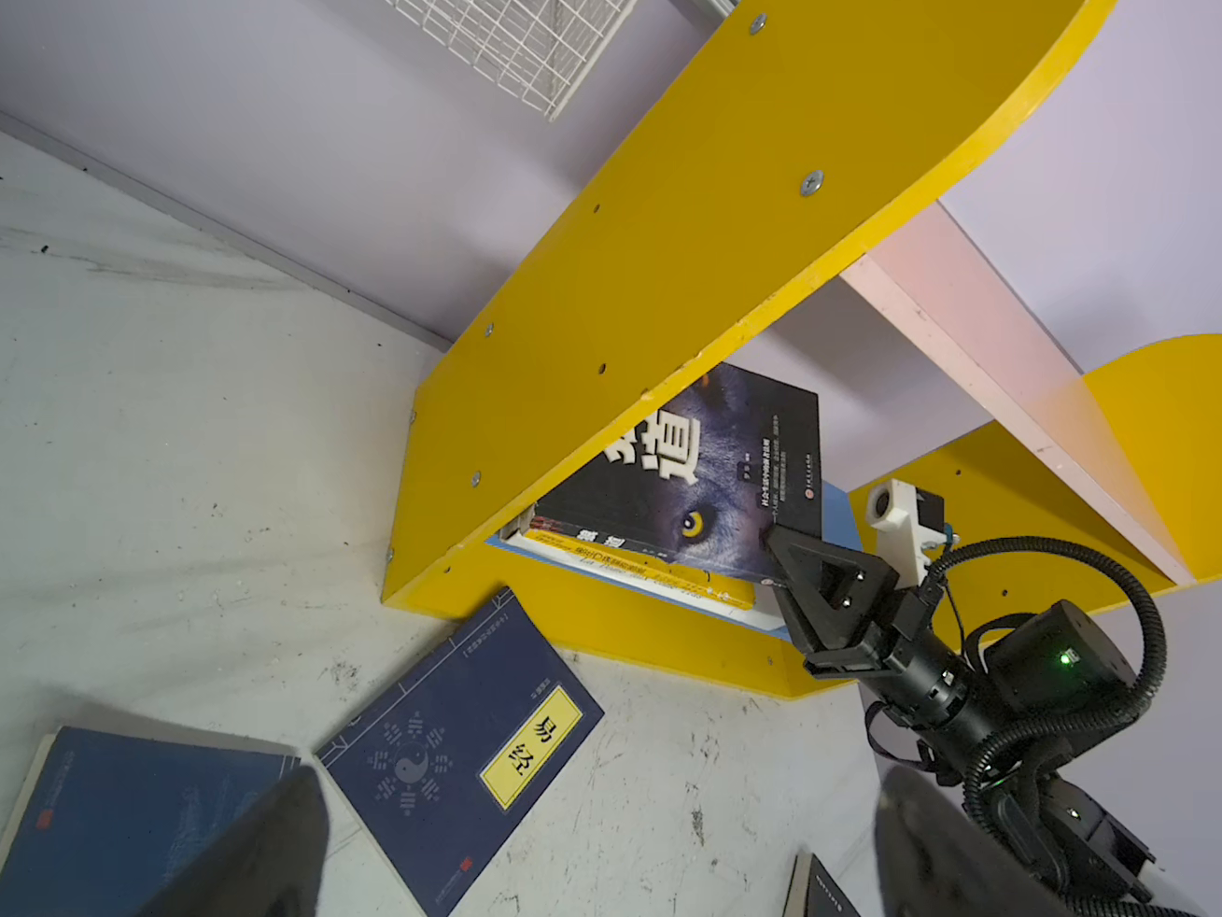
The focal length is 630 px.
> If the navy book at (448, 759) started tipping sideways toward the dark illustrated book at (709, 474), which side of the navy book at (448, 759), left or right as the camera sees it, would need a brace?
right
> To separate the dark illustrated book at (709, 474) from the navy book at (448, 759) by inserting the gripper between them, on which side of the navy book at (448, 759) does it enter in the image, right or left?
right
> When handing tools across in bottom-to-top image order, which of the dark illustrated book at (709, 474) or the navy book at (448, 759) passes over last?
the dark illustrated book
